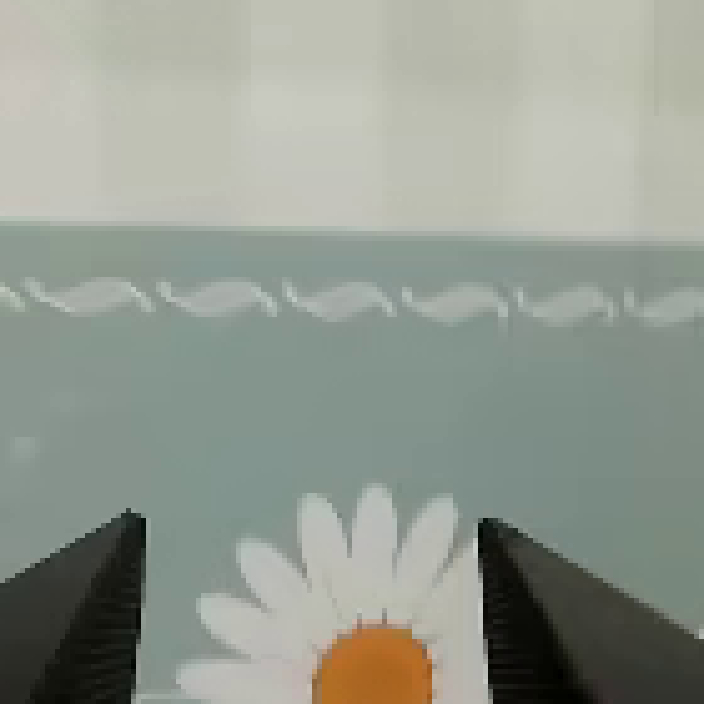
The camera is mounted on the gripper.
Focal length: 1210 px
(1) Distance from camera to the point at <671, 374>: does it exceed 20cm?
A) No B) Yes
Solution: B)
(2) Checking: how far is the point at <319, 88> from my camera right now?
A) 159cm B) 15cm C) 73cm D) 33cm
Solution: D)
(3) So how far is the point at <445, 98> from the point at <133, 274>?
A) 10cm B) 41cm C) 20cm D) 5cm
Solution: A)
